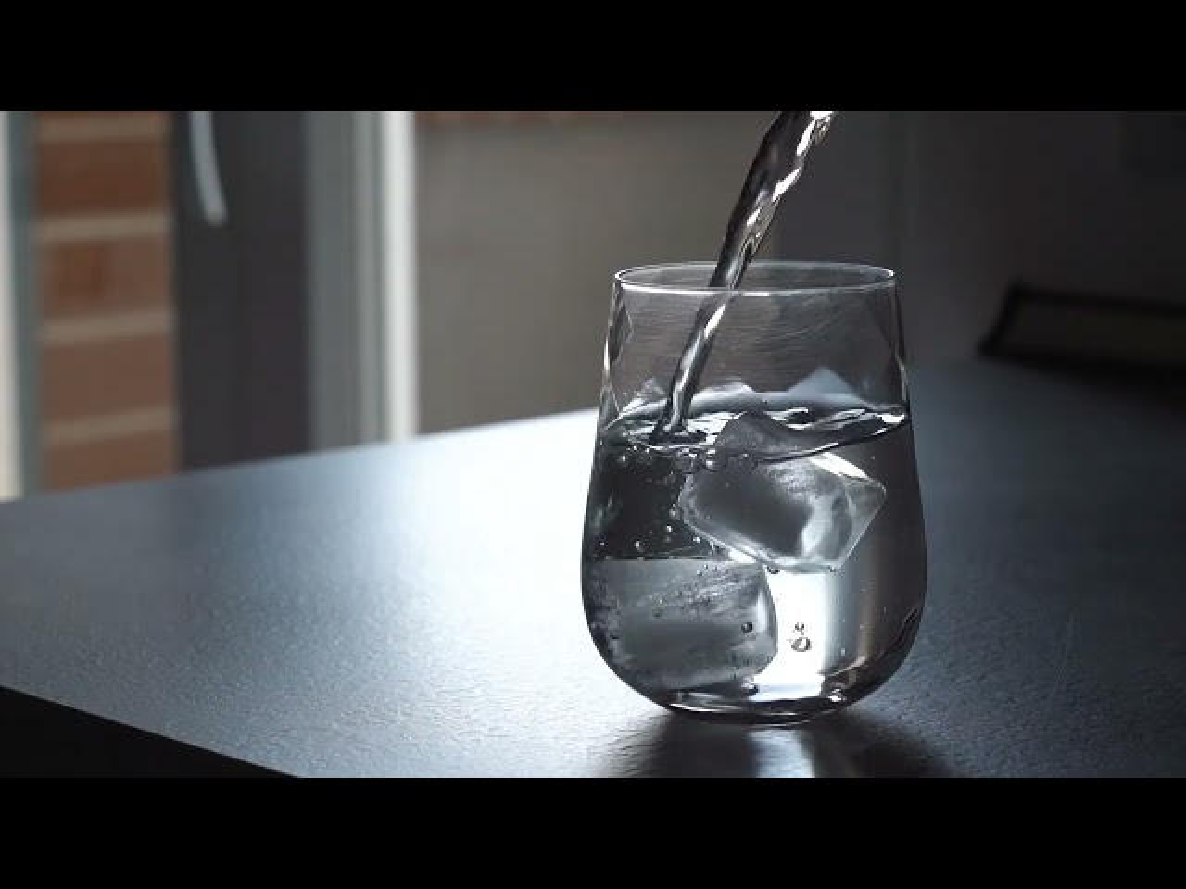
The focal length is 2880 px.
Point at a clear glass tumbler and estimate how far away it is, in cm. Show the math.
Location: (757, 495)
Edge pixels: (749, 721), (764, 262)
Apparent span = √((764 - 749)² + (721 - 262)²) = 459 px
True span ≈ 11.2 cm
Depth = focal length · true span / apparent span = 2880 · 11.2 / 459 = 70.3 cm
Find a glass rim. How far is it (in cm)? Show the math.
Location: (681, 289)
Edge pixels: (614, 278), (895, 275)
Apparent span = √((895 - 614)² + (278 - 275)²) = 281 px
True span ≈ 7.0 cm
Depth = focal length · true span / apparent span = 2880 · 7.0 / 281 = 71.7 cm
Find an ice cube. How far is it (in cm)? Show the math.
Location: (782, 500)
Edge pixels: (688, 480), (870, 521)
Apparent span = √((870 - 688)² + (521 - 480)²) = 187 px
True span ≈ 4.4 cm
Depth = focal length · true span / apparent span = 2880 · 4.4 / 187 = 67.8 cm
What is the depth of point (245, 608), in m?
0.848
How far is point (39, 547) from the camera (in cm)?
93.3
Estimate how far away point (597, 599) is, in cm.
71.3
